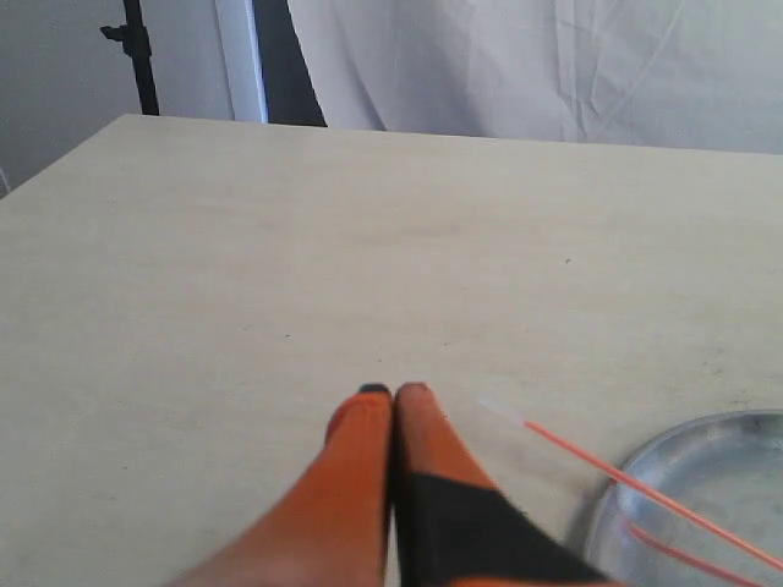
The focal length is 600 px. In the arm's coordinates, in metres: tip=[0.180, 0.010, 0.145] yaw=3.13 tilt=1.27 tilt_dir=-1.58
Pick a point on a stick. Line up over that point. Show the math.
Stick: at (635, 483)
Where the gripper would land: below the image
Offset right in the image: about 0.120 m
Offset up in the image: about 0.092 m
Image right, in the arm's axes = (cos(yaw), sin(yaw)) = (cos(3.13), sin(3.13)) = (-1.000, 0.012)
Image up, in the arm's axes = (-sin(yaw), cos(yaw)) = (-0.012, -1.000)
Move = offset right * image right + offset up * image up = 0.120 * (-1.000, 0.012) + 0.092 * (-0.012, -1.000) = (-0.121, -0.091) m
New position = tip + move = (0.180, 0.010) + (-0.121, -0.091) = (0.059, -0.081) m
Distance to move = sqrt((-0.121)^2 + (-0.091)^2) = 0.151 m
Lined up already (within 0.02 m)? 0.151 >= 0.02, so no
